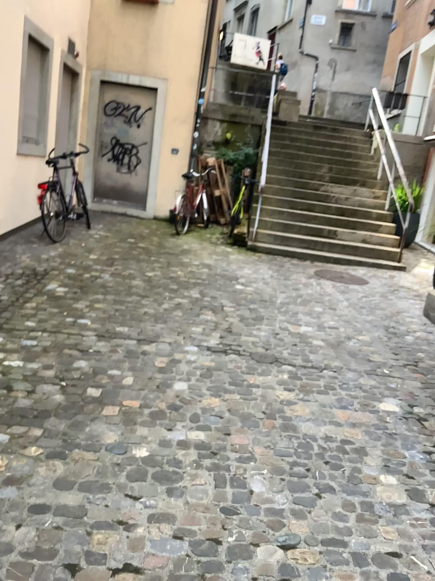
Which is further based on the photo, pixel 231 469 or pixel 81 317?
pixel 81 317

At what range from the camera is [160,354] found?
3385mm

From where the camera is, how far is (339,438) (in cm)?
266

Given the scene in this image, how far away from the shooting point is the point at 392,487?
7.63 feet

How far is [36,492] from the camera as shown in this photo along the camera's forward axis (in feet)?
6.71

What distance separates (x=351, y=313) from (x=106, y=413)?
113 inches

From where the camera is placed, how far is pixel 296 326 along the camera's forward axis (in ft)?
13.8

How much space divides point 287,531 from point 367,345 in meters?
2.26

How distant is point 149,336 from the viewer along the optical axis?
12.0ft

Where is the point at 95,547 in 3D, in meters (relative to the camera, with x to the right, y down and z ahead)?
(-0.45, 0.98, 1.82)

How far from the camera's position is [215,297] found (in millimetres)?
4676

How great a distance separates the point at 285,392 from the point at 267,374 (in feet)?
0.79

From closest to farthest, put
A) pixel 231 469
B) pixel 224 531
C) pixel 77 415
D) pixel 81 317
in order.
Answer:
pixel 224 531, pixel 231 469, pixel 77 415, pixel 81 317

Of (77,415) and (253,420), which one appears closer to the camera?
(77,415)

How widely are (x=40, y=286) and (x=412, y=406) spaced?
318 cm

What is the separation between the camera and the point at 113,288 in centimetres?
452

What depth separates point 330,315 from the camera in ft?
15.1

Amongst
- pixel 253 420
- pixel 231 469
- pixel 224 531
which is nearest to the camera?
pixel 224 531

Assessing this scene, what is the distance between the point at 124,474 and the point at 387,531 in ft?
3.83

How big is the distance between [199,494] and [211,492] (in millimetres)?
54

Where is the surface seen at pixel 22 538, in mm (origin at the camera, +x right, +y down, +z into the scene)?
(-729, 952, 1829)

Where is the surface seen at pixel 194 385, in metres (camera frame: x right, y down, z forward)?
(-0.14, 0.63, 3.04)

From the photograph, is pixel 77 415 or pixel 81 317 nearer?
pixel 77 415
